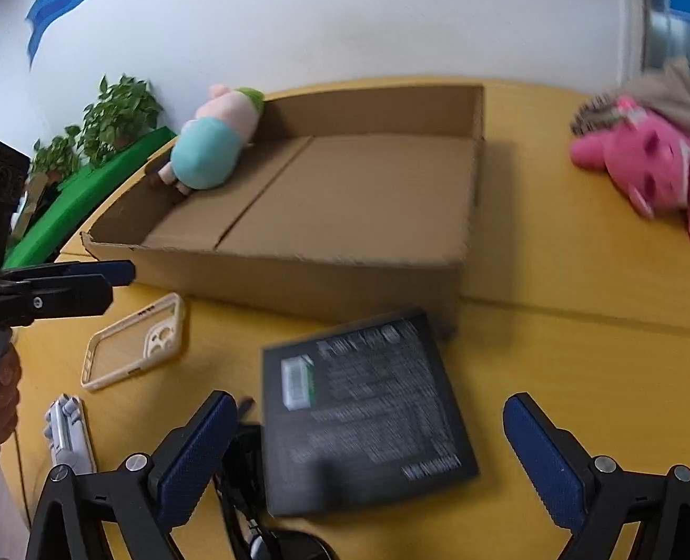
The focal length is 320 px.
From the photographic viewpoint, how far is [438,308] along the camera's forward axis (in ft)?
0.589

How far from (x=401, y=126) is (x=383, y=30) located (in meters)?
0.531

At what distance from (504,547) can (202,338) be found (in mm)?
270

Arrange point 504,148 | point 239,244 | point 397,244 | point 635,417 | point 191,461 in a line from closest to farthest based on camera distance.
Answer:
point 191,461
point 635,417
point 397,244
point 239,244
point 504,148

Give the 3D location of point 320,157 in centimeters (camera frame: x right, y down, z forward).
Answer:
(-3.6, -17.1, 42.9)

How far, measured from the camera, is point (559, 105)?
1.649 feet

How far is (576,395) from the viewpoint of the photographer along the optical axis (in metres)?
0.156

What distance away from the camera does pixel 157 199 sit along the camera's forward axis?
1.363 ft

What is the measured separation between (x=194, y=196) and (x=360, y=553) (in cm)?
47.9

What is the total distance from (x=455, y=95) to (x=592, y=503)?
444mm

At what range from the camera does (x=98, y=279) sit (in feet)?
0.367

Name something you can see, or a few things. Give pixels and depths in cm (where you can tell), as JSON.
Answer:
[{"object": "black flat box", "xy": [364, 411], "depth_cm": 14.3}, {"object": "pink plush", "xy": [653, 169]}, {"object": "open cardboard box", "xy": [375, 274], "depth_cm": 16.9}, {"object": "beige phone case", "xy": [135, 342], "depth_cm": 27.3}, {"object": "small grey folding stand", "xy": [67, 432]}]

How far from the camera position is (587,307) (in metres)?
0.196

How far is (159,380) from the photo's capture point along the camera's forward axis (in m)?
0.237

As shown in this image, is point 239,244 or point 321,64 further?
point 321,64

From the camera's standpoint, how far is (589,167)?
317 millimetres

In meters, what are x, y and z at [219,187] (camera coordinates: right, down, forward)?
(-0.188, -0.139, 0.441)

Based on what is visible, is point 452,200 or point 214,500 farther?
point 452,200
